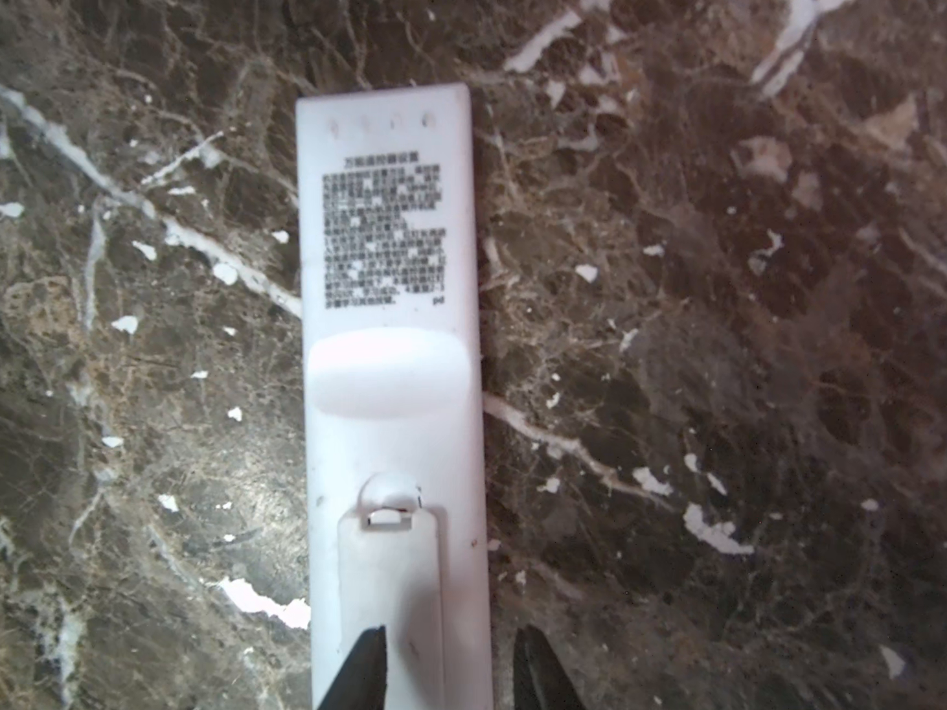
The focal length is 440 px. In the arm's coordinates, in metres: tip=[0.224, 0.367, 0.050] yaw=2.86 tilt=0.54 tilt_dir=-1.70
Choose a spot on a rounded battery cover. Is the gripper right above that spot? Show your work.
Rounded battery cover: at (392, 580)
Spot straight below the gripper: (448, 622)
Gap right in the picture: about -0.013 m
Gap up in the picture: about 0.011 m
Picture right, in the arm's axes = (cos(yaw), sin(yaw)) = (cos(2.86), sin(2.86)) = (-0.961, 0.278)
Picture up, in the arm's axes = (-sin(yaw), cos(yaw)) = (-0.278, -0.961)
Move = gap right * picture right + gap up * picture up = -0.013 * (-0.961, 0.278) + 0.011 * (-0.278, -0.961) = (0.009, -0.014) m
Target = tip + move = (0.224, 0.367) + (0.009, -0.014) = (0.233, 0.353) m
Length of the move = sqrt(0.009^2 + (-0.014)^2) = 0.017 m
Lined up (within 0.02 m)? 0.017 < 0.02, so yes
